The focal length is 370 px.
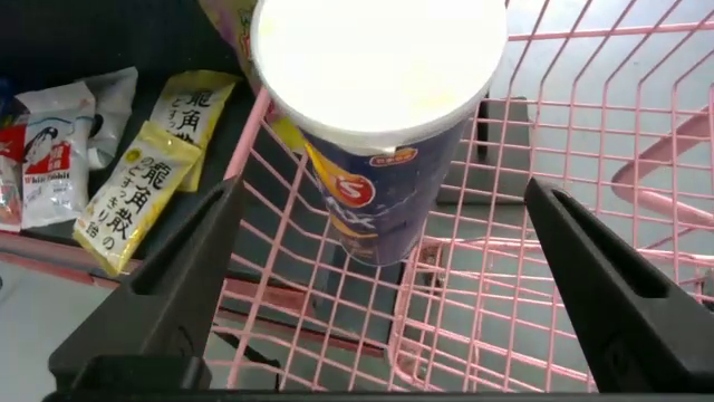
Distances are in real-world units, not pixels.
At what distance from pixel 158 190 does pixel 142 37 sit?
0.231 meters

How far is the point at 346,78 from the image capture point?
9.7 centimetres

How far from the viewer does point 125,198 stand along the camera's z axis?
493mm

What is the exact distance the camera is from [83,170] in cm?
54.0

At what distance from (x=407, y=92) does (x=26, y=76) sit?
0.876 meters

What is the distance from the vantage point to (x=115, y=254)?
0.464 metres

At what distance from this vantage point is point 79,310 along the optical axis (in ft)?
3.519

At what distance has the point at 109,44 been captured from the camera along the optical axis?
0.555 metres

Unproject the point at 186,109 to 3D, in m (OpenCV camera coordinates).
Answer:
(-0.242, -0.133, 0.528)

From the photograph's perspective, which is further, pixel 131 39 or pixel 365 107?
pixel 131 39

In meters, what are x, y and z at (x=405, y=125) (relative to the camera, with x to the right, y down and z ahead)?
(0.013, -0.019, 0.093)

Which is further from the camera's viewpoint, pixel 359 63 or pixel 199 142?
pixel 199 142

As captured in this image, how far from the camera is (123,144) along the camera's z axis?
57.5 centimetres

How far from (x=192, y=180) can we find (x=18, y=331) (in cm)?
111.1

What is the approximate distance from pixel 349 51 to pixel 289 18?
2.1cm

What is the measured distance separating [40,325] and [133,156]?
95.7 centimetres

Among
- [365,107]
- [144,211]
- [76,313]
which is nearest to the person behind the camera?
[365,107]

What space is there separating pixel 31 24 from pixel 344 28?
70.8 centimetres

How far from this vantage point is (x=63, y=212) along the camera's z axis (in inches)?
21.03

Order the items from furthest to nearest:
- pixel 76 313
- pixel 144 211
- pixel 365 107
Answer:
pixel 76 313, pixel 144 211, pixel 365 107

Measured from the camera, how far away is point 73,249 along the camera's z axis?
0.529 metres

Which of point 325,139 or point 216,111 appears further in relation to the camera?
point 216,111

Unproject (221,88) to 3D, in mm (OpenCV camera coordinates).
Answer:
(-192, -163, 529)
